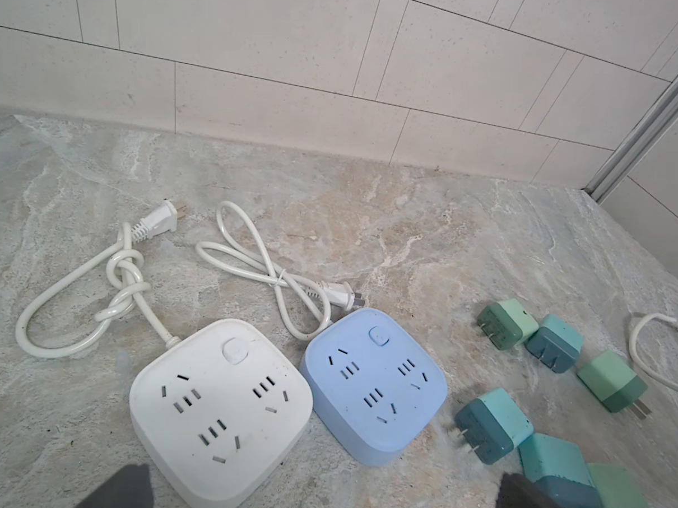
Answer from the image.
Looking at this photo, which side of the teal plug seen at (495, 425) holds the power strip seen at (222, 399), left or right?
Answer: left
If your backpack had only a little room left, which would be easier to squeeze in: the teal plug or the power strip?
Answer: the teal plug
If a robot wrongly reported which side of the power strip the teal plug is on, what did it report, left or right?
Answer: left
Claim one: the power strip is bigger than the teal plug. Claim two: the teal plug is bigger than the power strip. Which claim is false, claim one or claim two?
Answer: claim two
